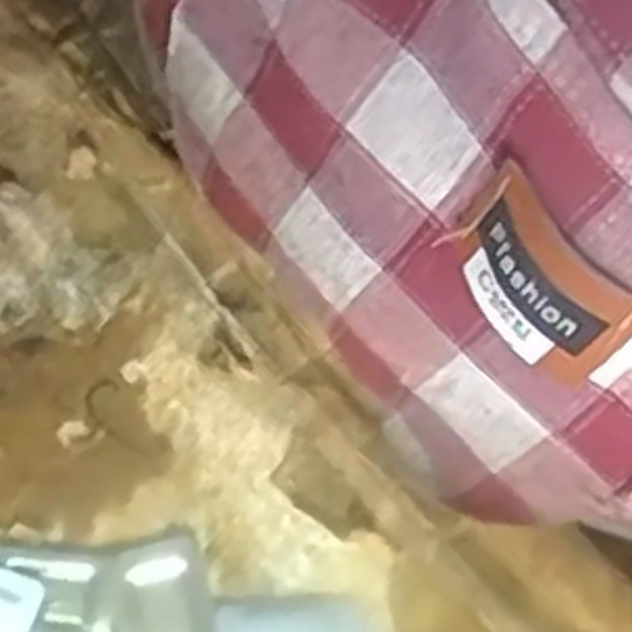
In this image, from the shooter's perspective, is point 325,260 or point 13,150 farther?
point 13,150

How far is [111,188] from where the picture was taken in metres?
0.395

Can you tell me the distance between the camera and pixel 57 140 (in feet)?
1.318

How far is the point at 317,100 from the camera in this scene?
0.906 ft

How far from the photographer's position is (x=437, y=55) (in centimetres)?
25.3

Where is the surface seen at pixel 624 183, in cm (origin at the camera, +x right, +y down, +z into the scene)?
(5.7, -2.4, 22.6)

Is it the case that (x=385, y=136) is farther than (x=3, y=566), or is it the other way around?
(x=3, y=566)

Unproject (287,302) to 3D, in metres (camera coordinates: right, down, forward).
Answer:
(-0.008, -0.004, 0.360)

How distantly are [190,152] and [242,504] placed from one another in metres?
0.102

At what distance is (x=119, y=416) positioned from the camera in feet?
1.181

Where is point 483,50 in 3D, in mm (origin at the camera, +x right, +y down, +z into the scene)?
(32, -51, 240)

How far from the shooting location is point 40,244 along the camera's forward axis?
384 mm

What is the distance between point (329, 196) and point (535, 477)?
0.273 feet

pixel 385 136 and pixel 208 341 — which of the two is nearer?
pixel 385 136

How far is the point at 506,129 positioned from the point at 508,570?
0.438ft

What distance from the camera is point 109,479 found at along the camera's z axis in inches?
13.79

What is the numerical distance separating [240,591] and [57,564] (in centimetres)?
5.3

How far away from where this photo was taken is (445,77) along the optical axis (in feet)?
0.831

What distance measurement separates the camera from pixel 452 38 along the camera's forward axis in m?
0.246

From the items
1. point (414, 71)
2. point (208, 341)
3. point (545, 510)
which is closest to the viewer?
point (414, 71)

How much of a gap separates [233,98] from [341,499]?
11.9cm

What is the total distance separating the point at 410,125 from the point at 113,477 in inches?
5.82

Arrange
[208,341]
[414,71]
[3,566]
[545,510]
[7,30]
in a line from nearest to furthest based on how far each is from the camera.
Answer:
[414,71] < [545,510] < [3,566] < [208,341] < [7,30]
